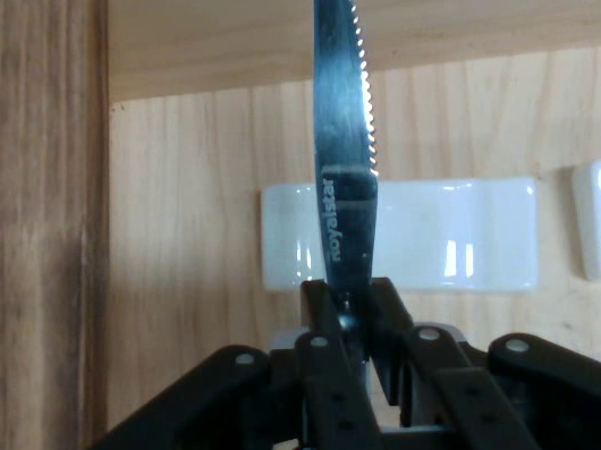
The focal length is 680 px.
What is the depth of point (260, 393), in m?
0.138
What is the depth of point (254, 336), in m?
0.283
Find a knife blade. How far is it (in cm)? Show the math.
Location: (345, 158)
Edges: (314, 134), (373, 132)
Apparent span = √((373 - 314)² + (134 - 132)²) = 59 px
Physical span ≈ 1.5 cm
Distance from the camera = focal length × physical span / apparent span = 680 × 1.5 / 59 = 17.3 cm
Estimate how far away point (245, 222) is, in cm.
29.3
